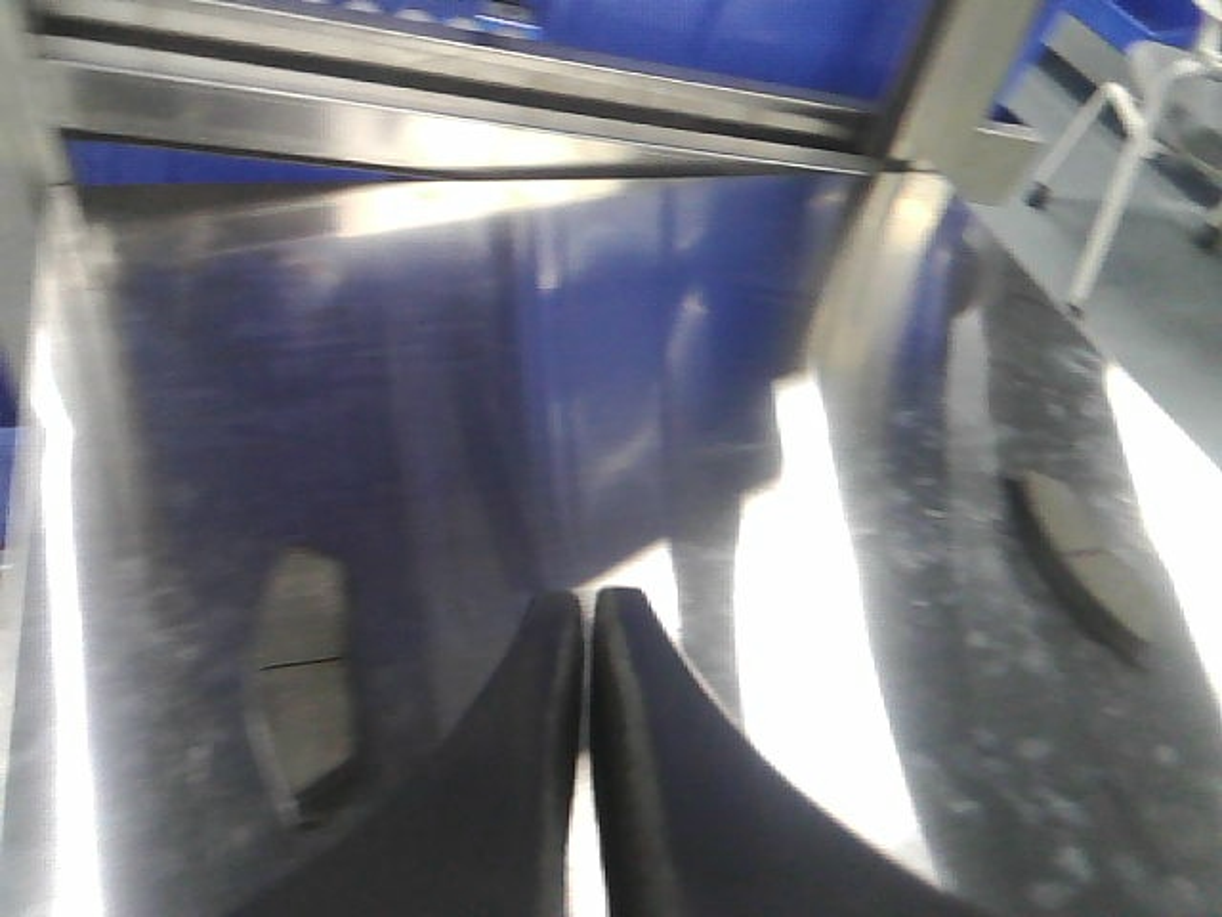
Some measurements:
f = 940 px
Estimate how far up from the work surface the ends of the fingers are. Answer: about 23.4 centimetres
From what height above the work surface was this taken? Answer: about 33.9 centimetres
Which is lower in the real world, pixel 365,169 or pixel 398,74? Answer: pixel 365,169
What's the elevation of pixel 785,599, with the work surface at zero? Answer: about 0.0 centimetres
